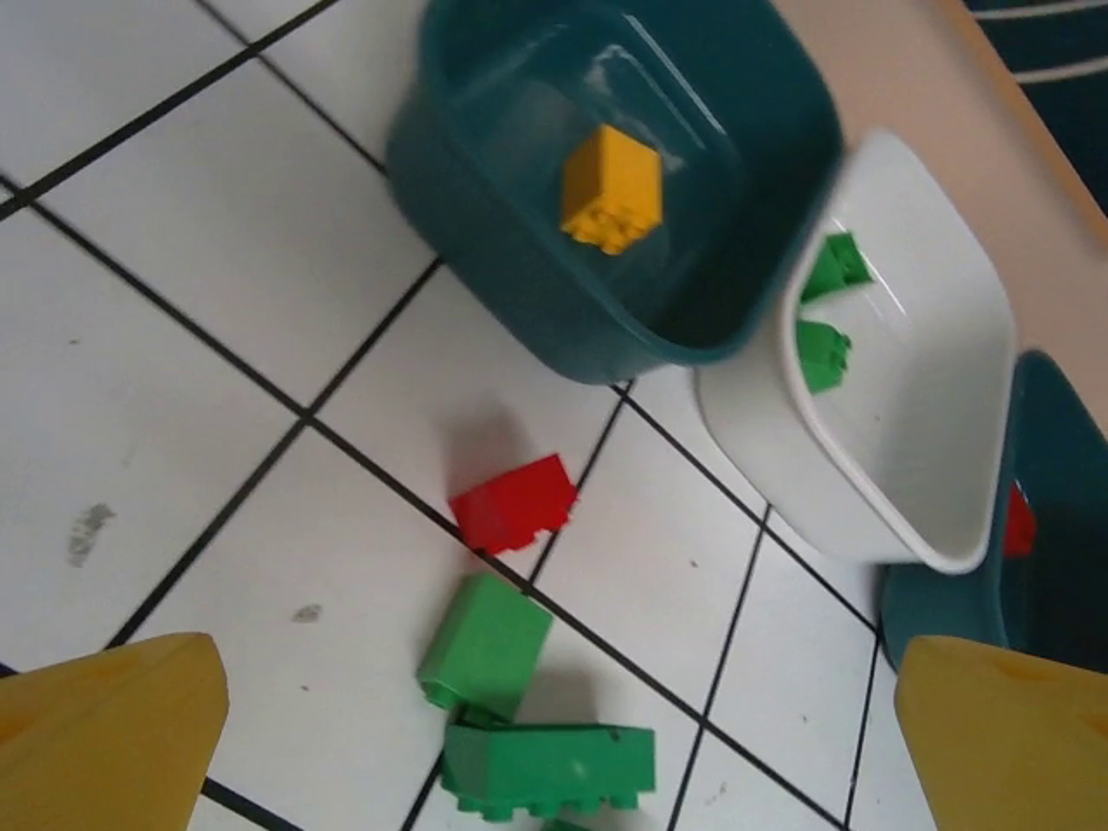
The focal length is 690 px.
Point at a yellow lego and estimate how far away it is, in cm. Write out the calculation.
Pixel: (613, 173)
Edge pixels: (610, 253), (615, 130)
Size in pixels = √((615 − 610)² + (253 − 130)²) = 123 px
Real size ≈ 5.3 cm
Distance from the camera = focal length × real size ÷ size in pixels = 690 × 5.3 ÷ 123 = 29.7 cm
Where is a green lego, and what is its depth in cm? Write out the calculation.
Pixel: (482, 657)
Edge pixels: (460, 704), (515, 592)
Size in pixels = √((515 − 460)² + (704 − 592)²) = 125 px
Real size ≈ 3.9 cm
Distance from the camera = focal length × real size ÷ size in pixels = 690 × 3.9 ÷ 125 = 21.5 cm
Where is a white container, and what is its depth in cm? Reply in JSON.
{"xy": [913, 440], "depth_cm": 40.9}
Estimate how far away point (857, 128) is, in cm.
46.6
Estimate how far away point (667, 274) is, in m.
0.34
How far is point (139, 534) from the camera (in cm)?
18.8
